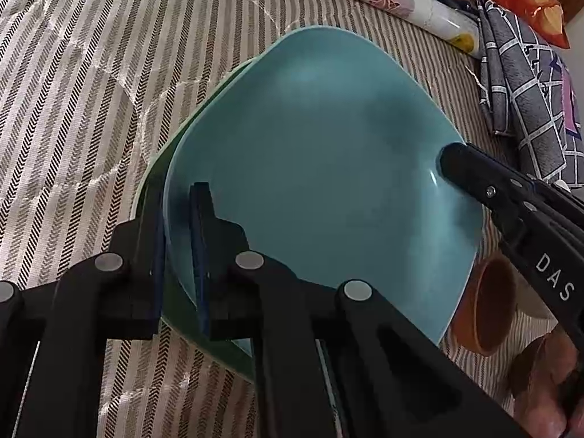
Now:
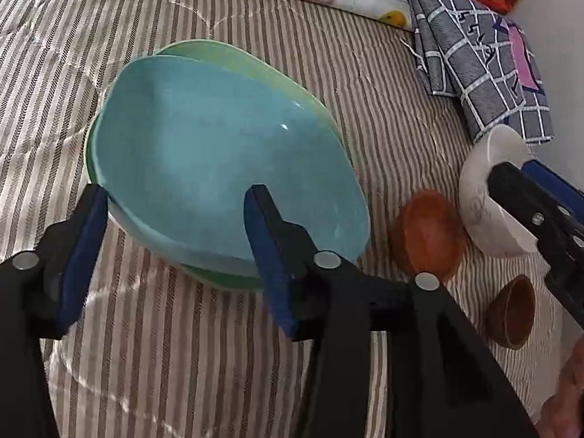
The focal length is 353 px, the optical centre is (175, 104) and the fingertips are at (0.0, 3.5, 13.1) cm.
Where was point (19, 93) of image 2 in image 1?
[24, 105]
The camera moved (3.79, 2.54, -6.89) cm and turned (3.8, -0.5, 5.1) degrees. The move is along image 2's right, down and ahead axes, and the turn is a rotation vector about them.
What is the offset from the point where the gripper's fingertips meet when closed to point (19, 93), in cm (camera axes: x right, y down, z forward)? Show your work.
Match in image 1: (24, 105)
Lens distortion: small
Without the rotation = (24, 105) rotated by (-3.8, 0.5, -5.1) degrees = (29, 142)
Disparity in y = 142 - 93 = 49 px
Pixels from centre = 142 - 104 = 38 px
Depth = (focal length * move down - pixels from centre * move ahead) / disparity = (353 * 2.54 - 38 * (-6.89)) / 49 = (896.62 - (-261.82)) / 49 = 1158.44 / 49 = 23.6 cm
Right of the camera ~ -11.3 cm
Down from the camera ~ -0.8 cm
From the fingertips = (right, down, depth) - fingertips = (-11.3, -0.8, 23.6) - (0.0, 3.5, 13.1) = (-11.3, -4.3, 10.5) cm
Is that point where the fingertips would close? no
